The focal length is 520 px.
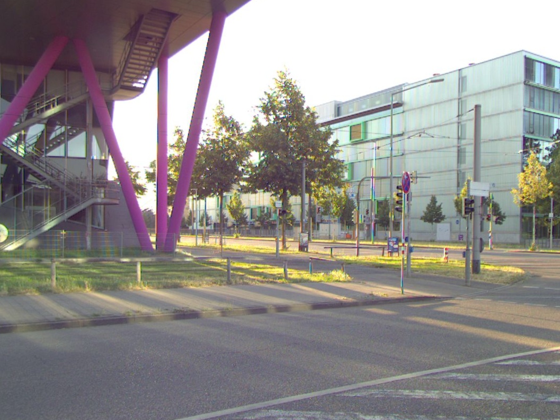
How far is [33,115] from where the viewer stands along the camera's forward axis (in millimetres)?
29262

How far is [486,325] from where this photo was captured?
29.6ft

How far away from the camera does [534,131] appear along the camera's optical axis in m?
78.1

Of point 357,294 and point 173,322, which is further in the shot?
point 357,294

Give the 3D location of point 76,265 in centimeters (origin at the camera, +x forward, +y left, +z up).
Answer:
(1904, 760, -200)

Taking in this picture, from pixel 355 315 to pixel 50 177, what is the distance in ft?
86.6

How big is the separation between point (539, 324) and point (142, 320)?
6.99m

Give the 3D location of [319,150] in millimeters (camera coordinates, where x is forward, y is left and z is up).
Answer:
(38732, -2870, 4154)

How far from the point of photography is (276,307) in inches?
438

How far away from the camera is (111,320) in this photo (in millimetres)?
9055

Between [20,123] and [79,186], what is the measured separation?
4684 mm

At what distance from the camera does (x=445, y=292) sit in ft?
49.2

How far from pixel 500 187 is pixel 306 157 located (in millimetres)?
48285

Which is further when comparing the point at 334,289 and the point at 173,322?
the point at 334,289

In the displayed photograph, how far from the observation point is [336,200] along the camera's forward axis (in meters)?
59.1

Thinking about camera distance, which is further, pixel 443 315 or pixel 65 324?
pixel 443 315

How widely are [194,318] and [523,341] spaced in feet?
17.6

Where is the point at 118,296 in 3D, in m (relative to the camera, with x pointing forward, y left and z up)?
(10.93, 3.45, -1.79)

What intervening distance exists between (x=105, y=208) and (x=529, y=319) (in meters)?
32.3

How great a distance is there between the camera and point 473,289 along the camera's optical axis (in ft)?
52.2

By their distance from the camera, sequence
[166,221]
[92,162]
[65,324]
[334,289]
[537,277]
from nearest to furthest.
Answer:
[65,324] → [334,289] → [537,277] → [166,221] → [92,162]

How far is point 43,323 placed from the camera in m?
8.49

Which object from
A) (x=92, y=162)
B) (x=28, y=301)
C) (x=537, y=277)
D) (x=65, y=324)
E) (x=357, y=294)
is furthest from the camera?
(x=92, y=162)
